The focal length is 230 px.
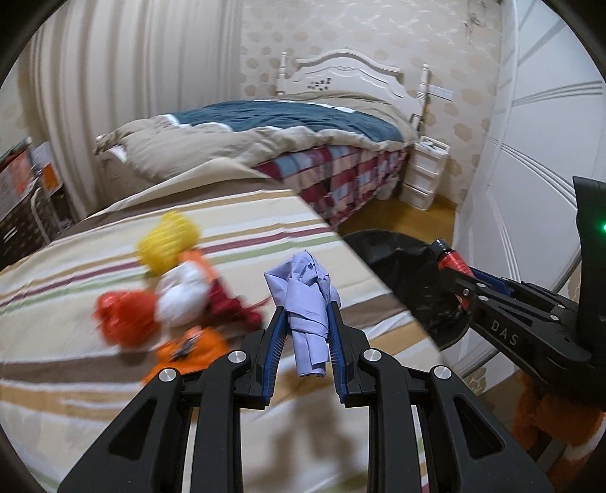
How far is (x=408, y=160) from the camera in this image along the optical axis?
1.66 meters

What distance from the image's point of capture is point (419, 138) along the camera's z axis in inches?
65.99

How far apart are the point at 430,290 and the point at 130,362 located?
50.3 centimetres

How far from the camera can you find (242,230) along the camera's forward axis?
0.951 ft

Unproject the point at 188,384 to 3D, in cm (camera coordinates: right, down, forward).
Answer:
(-4.1, 4.6, 6.5)

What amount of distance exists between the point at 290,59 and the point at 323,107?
1.26 m

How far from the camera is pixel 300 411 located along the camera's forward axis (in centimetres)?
13.9

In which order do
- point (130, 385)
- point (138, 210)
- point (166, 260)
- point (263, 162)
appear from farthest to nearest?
1. point (263, 162)
2. point (138, 210)
3. point (166, 260)
4. point (130, 385)

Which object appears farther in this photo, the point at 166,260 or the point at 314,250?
the point at 314,250

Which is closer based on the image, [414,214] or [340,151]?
[340,151]

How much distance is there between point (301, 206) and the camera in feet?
1.15

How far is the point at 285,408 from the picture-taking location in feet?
0.46

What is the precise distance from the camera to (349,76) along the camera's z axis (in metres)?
1.71

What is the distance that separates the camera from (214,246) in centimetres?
26.3

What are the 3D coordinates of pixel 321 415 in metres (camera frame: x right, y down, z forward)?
(0.012, 0.114, 0.137)

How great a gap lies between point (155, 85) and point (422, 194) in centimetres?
240.1

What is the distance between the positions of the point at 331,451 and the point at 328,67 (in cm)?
260.3
